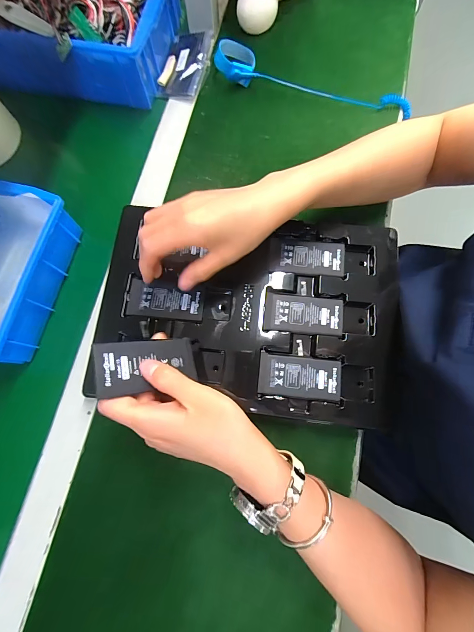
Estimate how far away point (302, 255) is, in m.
0.343
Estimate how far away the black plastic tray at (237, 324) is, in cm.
33.7
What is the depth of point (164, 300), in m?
0.334
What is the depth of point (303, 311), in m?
0.328
